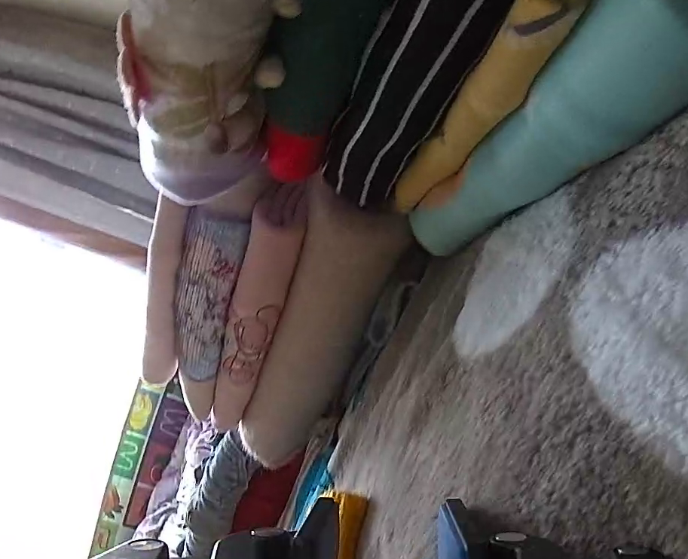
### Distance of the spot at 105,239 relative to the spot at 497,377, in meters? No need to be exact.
2.02 meters.

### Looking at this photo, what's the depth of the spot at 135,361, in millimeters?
2015 millimeters.

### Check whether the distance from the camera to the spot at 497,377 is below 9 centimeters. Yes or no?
No.

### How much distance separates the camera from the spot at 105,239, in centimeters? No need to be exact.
195 centimeters.

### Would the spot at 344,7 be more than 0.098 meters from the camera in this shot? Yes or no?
Yes.

